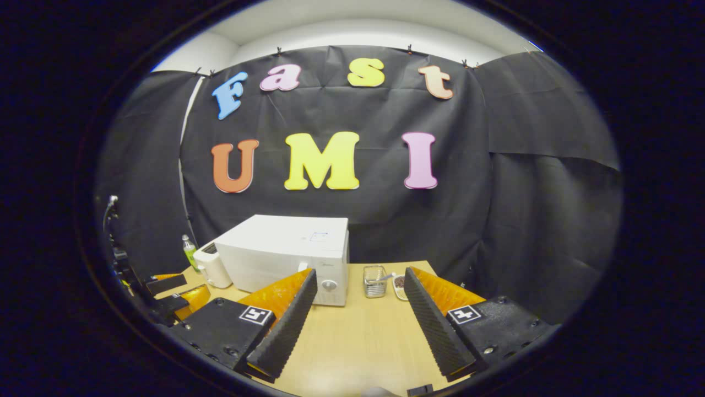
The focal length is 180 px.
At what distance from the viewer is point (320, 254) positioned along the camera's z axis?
43.2cm

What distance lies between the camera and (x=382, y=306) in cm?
50.1

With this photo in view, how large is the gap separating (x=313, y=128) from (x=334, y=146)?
157 millimetres

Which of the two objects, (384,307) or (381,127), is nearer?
(384,307)

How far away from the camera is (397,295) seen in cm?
54.3

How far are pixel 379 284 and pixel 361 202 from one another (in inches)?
17.78

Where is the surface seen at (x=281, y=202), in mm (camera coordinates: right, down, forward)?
(-365, -2, 844)

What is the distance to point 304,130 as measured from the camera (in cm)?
79.1

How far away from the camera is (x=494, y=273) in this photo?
0.729 m

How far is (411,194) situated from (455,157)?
358 millimetres

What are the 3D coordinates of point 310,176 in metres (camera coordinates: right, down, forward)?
(-0.210, -0.145, 0.839)

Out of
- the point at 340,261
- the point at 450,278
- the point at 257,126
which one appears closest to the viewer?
the point at 340,261

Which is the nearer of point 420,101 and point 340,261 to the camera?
point 340,261

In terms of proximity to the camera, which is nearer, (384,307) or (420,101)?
(384,307)

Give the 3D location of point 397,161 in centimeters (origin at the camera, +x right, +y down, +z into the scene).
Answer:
(21.6, -22.7, 83.5)

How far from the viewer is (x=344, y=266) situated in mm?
490

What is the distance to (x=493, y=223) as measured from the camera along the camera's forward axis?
81.0 centimetres

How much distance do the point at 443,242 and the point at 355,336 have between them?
0.779m

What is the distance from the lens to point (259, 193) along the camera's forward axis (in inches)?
32.31

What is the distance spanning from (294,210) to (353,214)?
30.1 cm

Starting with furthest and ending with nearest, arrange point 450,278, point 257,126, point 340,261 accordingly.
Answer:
point 450,278 > point 257,126 > point 340,261

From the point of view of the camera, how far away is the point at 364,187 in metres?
0.856

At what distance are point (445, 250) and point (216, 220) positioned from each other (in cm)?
131.7
